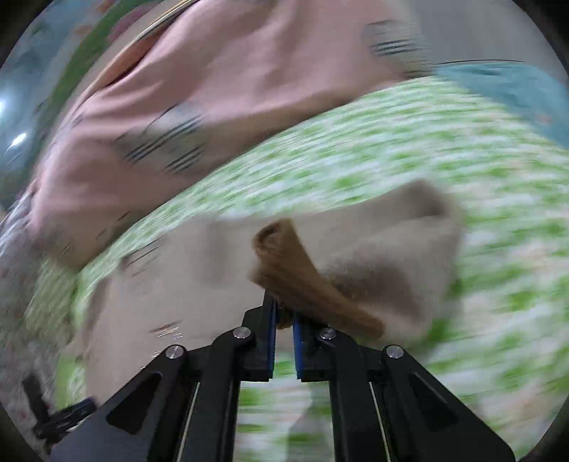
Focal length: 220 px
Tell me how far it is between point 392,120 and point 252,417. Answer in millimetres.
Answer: Straight line: 467 mm.
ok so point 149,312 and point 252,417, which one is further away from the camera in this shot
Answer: The more distant is point 149,312.
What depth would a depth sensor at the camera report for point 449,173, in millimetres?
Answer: Its depth is about 206 mm.
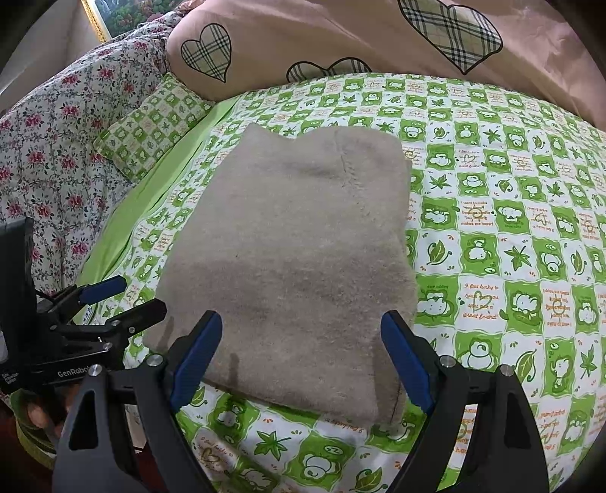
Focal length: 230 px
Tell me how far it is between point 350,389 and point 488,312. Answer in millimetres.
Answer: Straight line: 117 mm.
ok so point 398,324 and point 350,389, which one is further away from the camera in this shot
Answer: The more distant is point 350,389.
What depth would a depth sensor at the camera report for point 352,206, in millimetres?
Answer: Its depth is about 175 mm.
